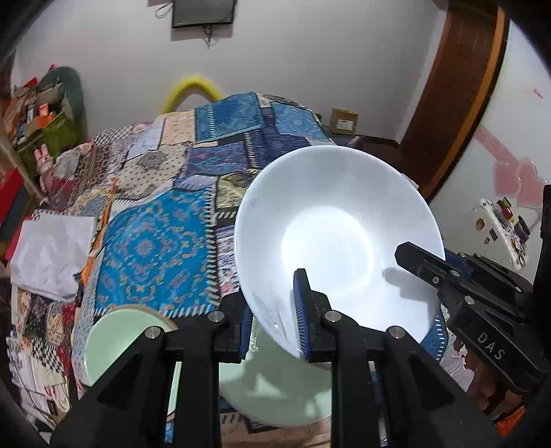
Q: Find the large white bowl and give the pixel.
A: (337, 241)
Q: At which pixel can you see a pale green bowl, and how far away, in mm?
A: (120, 344), 200 millimeters
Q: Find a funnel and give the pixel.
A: not found
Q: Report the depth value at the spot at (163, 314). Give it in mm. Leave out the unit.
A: 252
